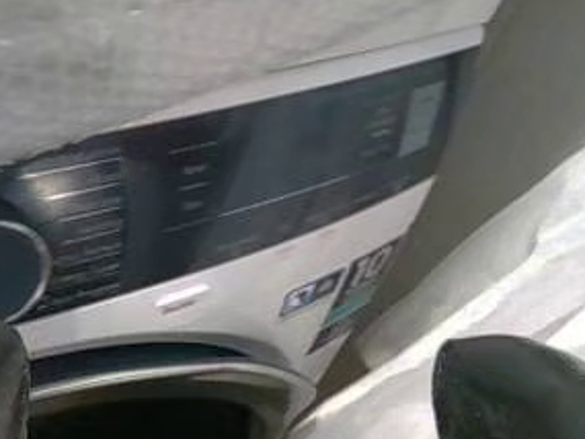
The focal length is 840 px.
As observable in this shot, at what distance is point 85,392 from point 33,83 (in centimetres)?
19.3

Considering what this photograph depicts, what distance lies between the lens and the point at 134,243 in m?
0.349

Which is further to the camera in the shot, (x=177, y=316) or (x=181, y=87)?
(x=177, y=316)

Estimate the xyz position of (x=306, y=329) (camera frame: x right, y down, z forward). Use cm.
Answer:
(0.8, 6.8, 52.7)

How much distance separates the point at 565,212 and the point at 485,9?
0.401 feet

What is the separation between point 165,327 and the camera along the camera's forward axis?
40.6 cm

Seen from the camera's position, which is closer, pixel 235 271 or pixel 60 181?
pixel 60 181

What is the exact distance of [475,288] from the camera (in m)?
0.557

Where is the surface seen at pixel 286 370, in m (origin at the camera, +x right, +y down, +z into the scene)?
(-0.005, 0.092, 0.511)

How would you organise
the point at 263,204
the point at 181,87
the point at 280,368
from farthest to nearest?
the point at 280,368 > the point at 263,204 > the point at 181,87

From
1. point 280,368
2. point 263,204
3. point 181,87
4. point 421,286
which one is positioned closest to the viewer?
point 181,87

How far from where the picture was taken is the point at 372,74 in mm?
401

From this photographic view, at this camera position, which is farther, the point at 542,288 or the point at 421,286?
the point at 421,286

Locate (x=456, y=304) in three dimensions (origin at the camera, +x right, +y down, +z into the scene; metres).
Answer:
(0.107, 0.057, 0.579)

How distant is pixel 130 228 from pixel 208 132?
0.051 metres

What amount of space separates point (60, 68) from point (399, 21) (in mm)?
171

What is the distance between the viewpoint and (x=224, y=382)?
1.517 ft

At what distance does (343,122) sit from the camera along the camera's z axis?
405 mm

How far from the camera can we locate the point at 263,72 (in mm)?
342

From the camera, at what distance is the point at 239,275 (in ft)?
1.375

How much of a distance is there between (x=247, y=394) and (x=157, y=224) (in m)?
0.179

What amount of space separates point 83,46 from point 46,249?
0.095m

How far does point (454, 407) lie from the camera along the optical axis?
0.324 ft
